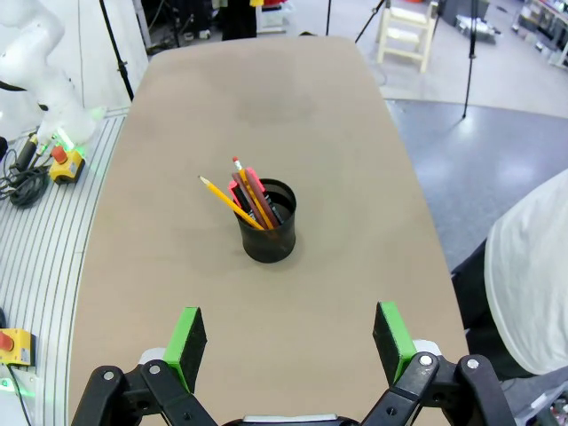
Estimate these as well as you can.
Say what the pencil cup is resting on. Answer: A tan tabletop
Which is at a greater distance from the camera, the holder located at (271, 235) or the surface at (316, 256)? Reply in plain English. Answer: The surface at (316, 256), it's more distant.
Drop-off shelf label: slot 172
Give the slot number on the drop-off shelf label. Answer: Slot 172
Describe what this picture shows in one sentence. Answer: A black cup of pencils and pens stands on a tan table in a workspace, with a gripper's open fingers in the foreground.
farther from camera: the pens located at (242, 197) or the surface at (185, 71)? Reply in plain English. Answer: The surface at (185, 71) lies farther out.
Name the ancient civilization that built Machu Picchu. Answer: The Inca
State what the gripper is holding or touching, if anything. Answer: The gripper is open and isn't holding anything.
